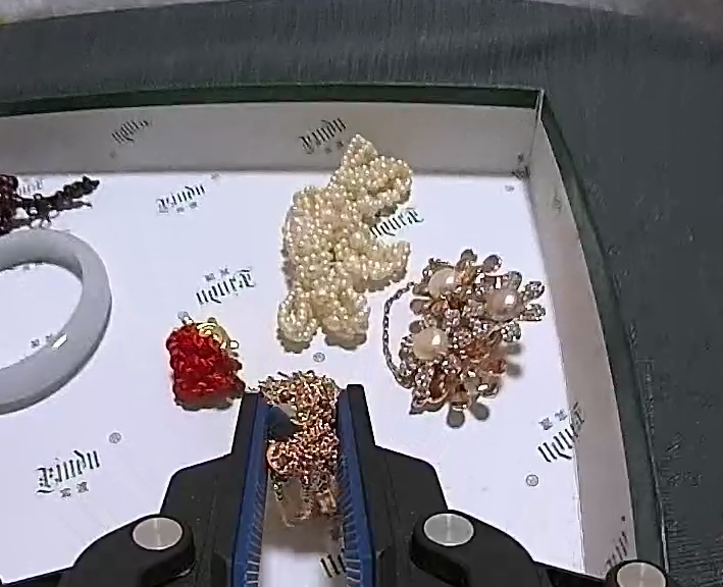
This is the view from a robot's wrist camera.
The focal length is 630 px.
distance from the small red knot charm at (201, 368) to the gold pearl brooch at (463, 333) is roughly 0.068 meters
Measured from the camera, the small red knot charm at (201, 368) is 0.155 meters away.
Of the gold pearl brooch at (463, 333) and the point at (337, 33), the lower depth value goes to the gold pearl brooch at (463, 333).
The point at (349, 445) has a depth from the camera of 0.101 meters.
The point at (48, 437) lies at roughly 0.153 meters from the camera.
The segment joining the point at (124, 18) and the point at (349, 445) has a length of 0.372 meters.
